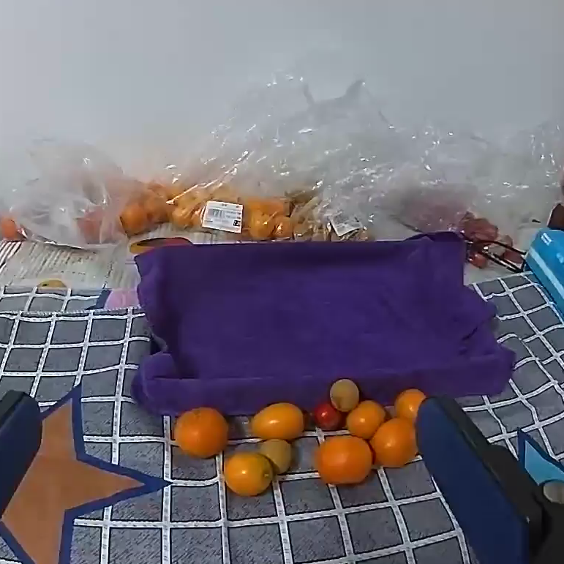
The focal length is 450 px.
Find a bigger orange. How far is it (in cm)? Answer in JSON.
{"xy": [344, 461], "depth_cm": 29.3}
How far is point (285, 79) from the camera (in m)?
0.507
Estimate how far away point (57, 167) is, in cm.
46.5
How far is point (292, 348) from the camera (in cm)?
42.6
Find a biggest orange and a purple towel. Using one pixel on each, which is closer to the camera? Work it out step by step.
Biggest orange: at (201, 429), depth ≈ 32.2 cm
Purple towel: at (254, 326), depth ≈ 45.2 cm
Comparison: 32.2 < 45.2
Answer: biggest orange
